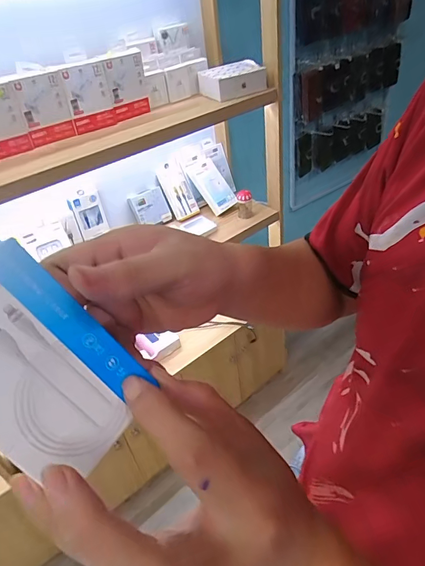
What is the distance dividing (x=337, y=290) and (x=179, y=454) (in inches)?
11.79

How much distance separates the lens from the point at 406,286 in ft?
0.86

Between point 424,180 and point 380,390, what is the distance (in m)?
0.15

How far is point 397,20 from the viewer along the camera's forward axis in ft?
4.97

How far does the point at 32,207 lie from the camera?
101.1 cm

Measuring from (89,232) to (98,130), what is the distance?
35.2 centimetres

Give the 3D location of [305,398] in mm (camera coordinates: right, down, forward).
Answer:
(379, 470, 1608)

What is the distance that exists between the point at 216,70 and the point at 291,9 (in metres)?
0.51

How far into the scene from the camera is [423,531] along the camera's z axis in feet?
0.89

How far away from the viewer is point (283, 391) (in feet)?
5.72

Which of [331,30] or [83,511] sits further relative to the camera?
[331,30]

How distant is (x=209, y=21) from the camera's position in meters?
1.09

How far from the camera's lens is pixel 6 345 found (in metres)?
0.18

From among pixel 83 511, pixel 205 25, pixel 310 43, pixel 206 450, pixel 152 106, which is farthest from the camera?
pixel 310 43

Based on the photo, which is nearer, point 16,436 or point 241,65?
point 16,436

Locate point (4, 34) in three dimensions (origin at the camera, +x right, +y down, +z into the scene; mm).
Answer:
(-526, -628, 983)

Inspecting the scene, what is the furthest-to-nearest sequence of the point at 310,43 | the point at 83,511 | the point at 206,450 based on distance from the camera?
1. the point at 310,43
2. the point at 206,450
3. the point at 83,511

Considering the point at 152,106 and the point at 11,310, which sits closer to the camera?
the point at 11,310

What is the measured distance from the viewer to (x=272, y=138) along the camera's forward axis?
1118mm

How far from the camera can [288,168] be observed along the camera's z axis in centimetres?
160.4

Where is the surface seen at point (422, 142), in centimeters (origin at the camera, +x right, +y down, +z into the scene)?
(14.7, -9.9, 27.0)

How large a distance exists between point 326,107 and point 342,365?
1095 millimetres

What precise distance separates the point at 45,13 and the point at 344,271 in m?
1.03
